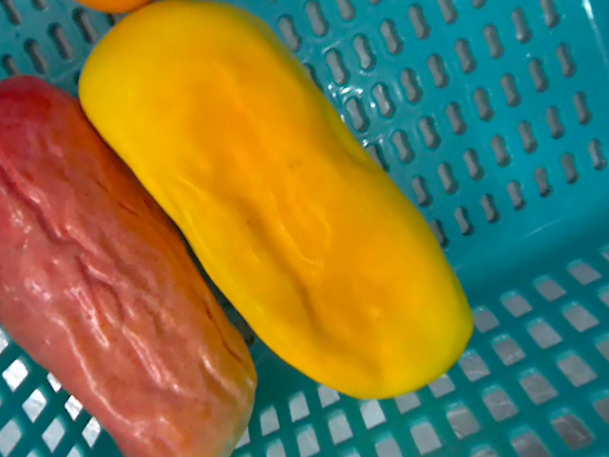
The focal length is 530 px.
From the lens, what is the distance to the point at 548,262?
18.0 cm

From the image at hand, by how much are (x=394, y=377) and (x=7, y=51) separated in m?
0.145

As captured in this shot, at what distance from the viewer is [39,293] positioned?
12.9cm

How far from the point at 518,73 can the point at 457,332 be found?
3.12 inches

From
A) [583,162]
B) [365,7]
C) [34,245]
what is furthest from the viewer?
[583,162]

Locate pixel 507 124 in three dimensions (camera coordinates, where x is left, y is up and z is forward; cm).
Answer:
(-6.1, 3.0, 17.6)

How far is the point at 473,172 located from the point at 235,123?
0.087 m

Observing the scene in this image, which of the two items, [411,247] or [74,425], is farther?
[74,425]

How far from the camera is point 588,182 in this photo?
18.4 centimetres

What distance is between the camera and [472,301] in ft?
0.586

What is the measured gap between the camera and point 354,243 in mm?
134

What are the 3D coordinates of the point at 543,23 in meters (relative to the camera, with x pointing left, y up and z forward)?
(-0.070, 0.057, 0.172)

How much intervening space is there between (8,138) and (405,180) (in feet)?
0.386

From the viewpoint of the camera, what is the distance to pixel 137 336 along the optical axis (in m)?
0.137

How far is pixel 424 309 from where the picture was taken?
139mm

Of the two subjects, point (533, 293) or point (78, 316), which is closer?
point (78, 316)

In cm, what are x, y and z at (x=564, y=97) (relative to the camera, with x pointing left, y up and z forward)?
(-7.8, 3.7, 17.7)

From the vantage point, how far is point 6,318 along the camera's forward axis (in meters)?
0.135

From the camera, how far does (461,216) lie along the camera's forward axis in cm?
18.4

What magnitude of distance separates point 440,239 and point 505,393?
0.049m

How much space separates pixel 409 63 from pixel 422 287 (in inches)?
2.67

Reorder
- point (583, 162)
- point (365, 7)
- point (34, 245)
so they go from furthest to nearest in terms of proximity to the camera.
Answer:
point (583, 162) > point (365, 7) > point (34, 245)

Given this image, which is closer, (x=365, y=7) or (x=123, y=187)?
(x=123, y=187)
